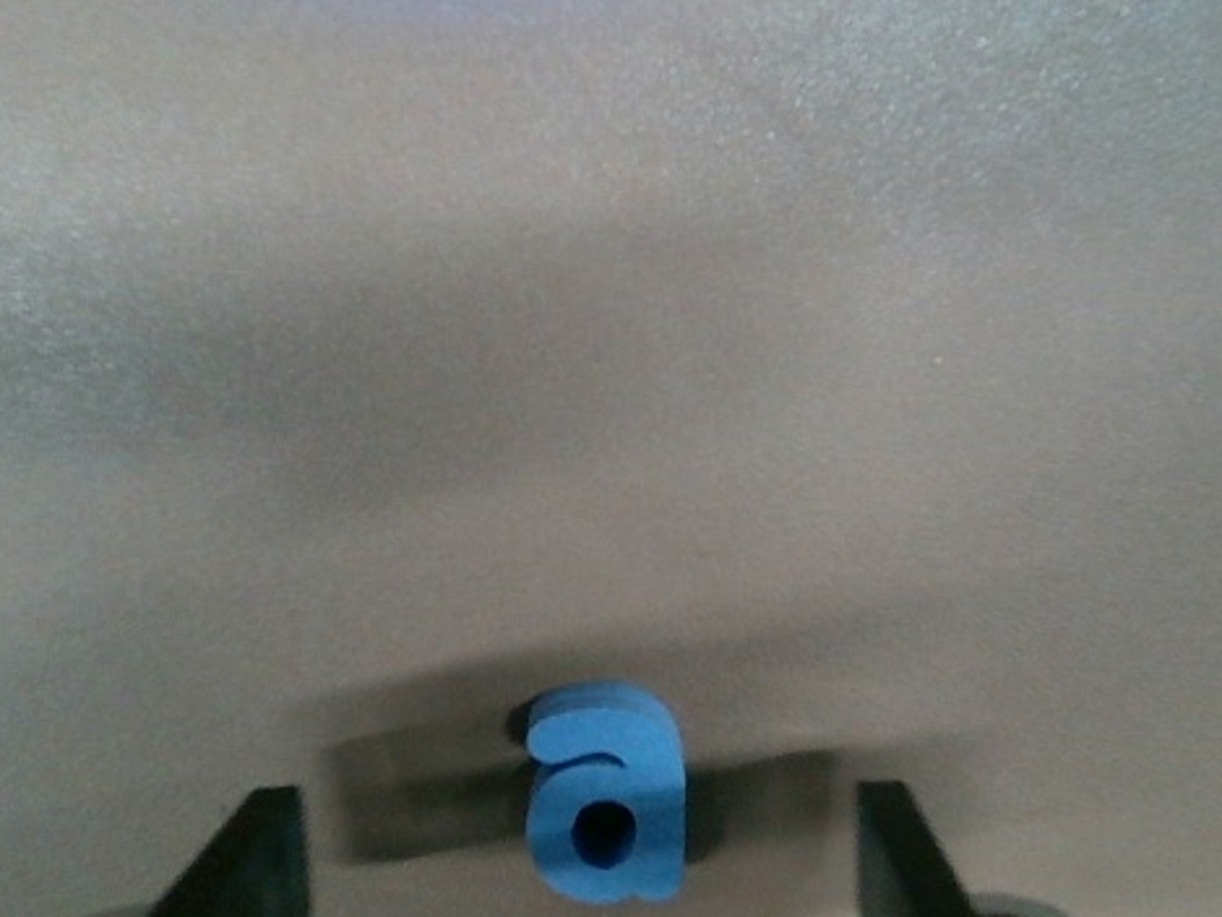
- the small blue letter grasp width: 2.2 centimetres
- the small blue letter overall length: 3.4 centimetres
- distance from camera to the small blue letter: 15.7 centimetres
